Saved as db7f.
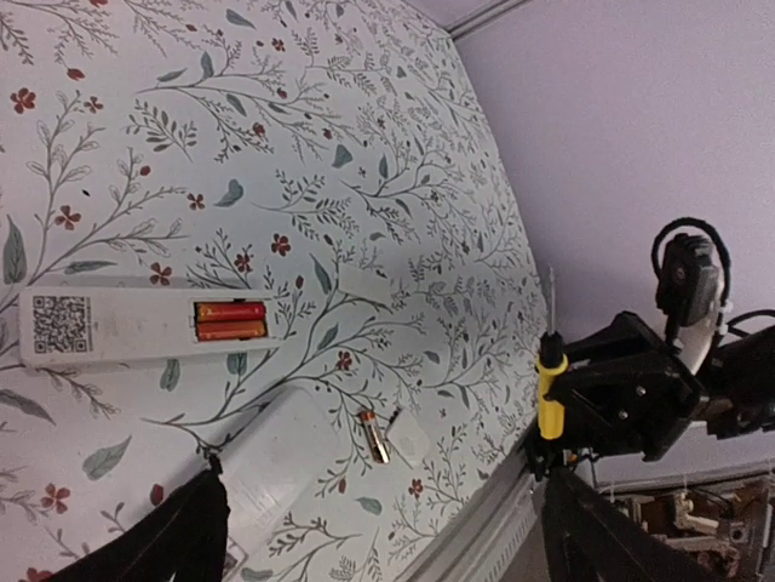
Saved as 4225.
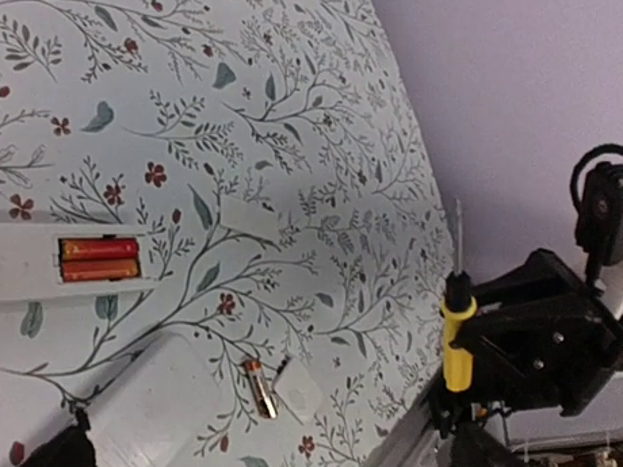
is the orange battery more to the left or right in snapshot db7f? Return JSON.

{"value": "left"}

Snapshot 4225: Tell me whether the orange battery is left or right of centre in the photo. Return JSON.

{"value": "left"}

